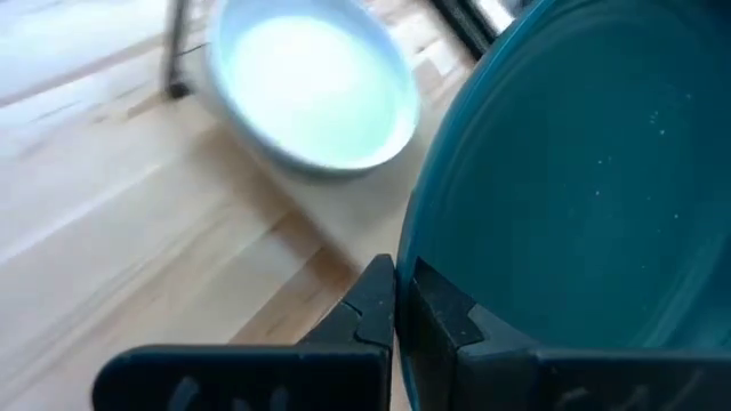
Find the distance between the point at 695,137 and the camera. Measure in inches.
about 5.7 in
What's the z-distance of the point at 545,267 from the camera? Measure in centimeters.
about 13.8 cm
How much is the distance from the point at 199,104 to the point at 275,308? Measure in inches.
about 7.3 in
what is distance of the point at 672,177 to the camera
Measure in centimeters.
about 14.7 cm
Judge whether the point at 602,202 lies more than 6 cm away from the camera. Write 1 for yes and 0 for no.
1
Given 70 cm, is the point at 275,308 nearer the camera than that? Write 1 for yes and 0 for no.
1
